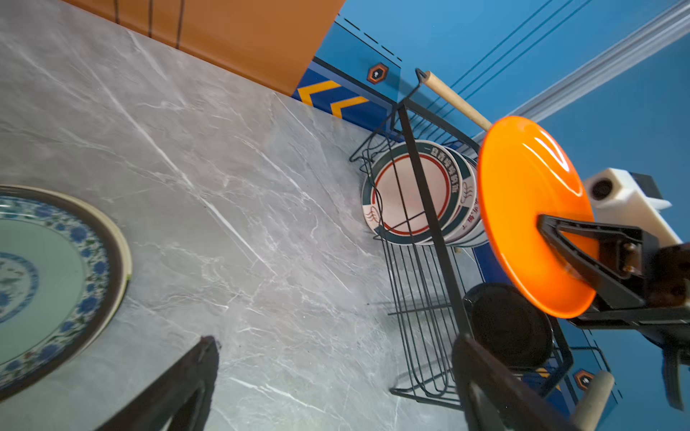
Input: Compare the depth of the surface at (x=514, y=25) and the surface at (x=83, y=147). Which is farther?
Output: the surface at (x=514, y=25)
Input: Tell me the distance from the viewpoint to the surface at (x=310, y=297). A rough figure will do.
Output: about 34 centimetres
Input: I need to know if the surface at (x=401, y=31) is closer than 110 centimetres to the camera. True or false?
Output: true
Input: Give the depth of the surface at (x=277, y=223) relative to the camera. A rough figure will do.
Output: about 36 centimetres
Input: In terms of distance from the camera, does the surface at (x=564, y=404) exceed the surface at (x=252, y=150)? True or false?
Output: true
Input: How far from the surface at (x=514, y=25) is the surface at (x=277, y=223)? A rough figure will do.
Output: about 56 centimetres
